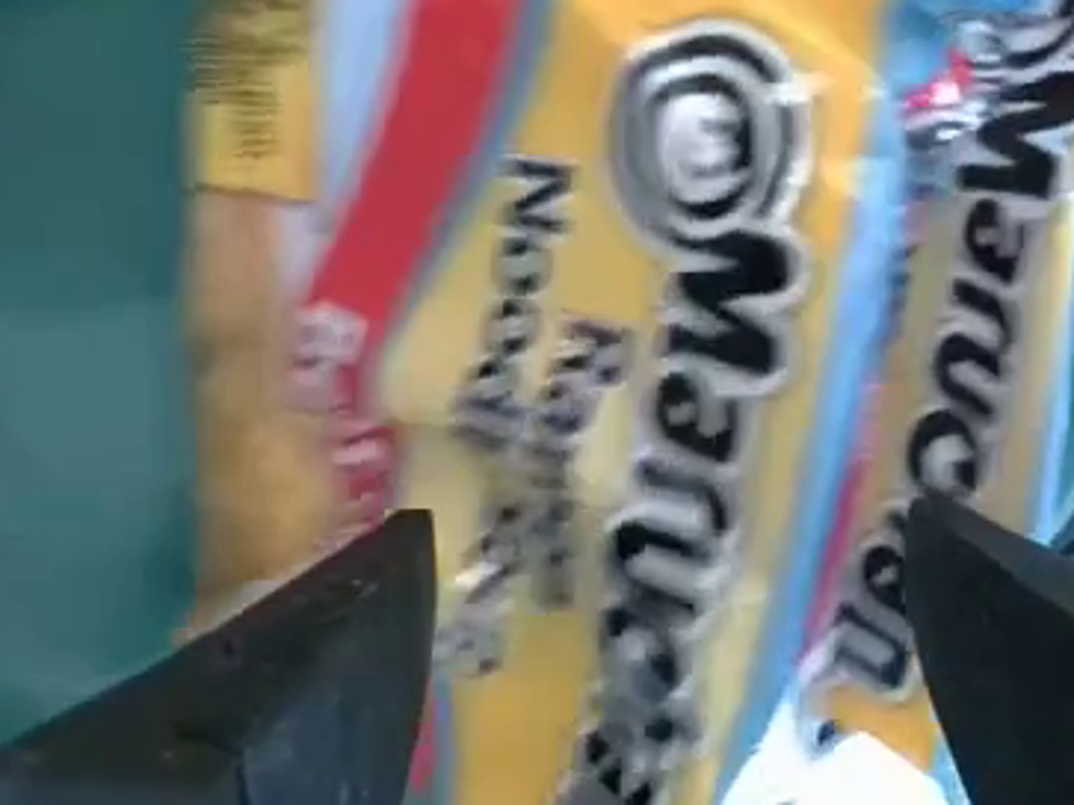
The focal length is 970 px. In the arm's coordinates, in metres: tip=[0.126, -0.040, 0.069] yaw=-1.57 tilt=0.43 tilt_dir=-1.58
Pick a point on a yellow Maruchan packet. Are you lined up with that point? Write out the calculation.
Yellow Maruchan packet: pixel (977, 347)
Going straight down, the gripper lands at: (635, 538)
Offset right in the picture ≈ 0.044 m
Offset up in the picture ≈ 0.020 m
Picture right, in the arm's axes = (cos(yaw), sin(yaw)) = (cos(-1.57), sin(-1.57)) = (0.001, -1.000)
Picture up, in the arm's axes = (-sin(yaw), cos(yaw)) = (1.000, 0.001)
Move = offset right × picture right + offset up × picture up = 0.044 × (0.001, -1.000) + 0.020 × (1.000, 0.001) = (0.020, -0.044) m
Goal = tip + move = (0.126, -0.040) + (0.020, -0.044) = (0.146, -0.084) m
Distance to move = √(0.020² + (-0.044)²) = 0.048 m
Lined up (within 0.02 m)? 0.048 ≥ 0.02, so no
